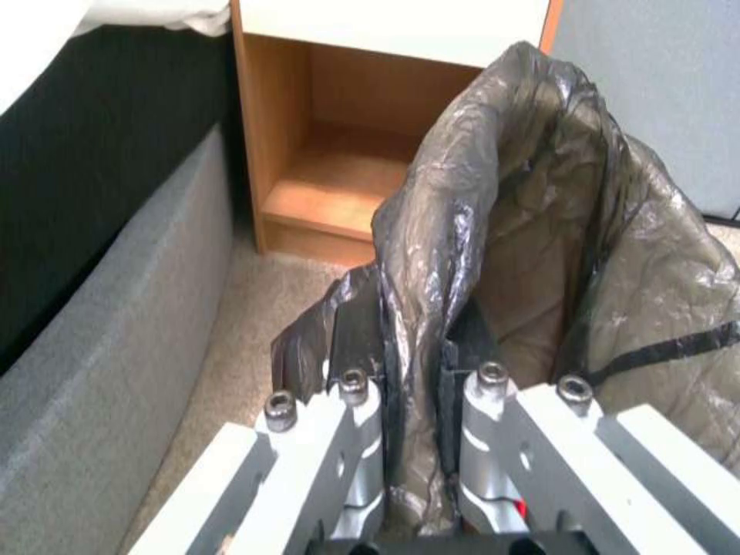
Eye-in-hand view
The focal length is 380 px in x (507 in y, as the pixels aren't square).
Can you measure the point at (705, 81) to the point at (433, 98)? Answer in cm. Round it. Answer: It comes to 44 cm.
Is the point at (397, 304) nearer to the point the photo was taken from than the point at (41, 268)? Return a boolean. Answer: True
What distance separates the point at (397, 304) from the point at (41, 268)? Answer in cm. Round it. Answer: 27 cm or so.
